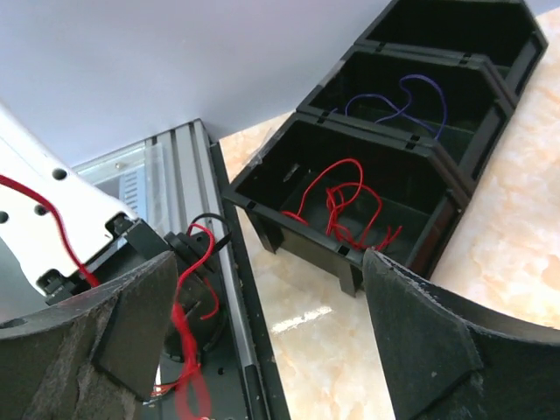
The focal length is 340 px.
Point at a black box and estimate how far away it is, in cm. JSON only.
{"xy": [479, 108], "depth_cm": 34.7}
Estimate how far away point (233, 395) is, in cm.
27.6
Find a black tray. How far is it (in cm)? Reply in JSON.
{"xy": [499, 30], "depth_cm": 39.3}
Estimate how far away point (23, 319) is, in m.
0.08
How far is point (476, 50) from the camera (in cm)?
42.0
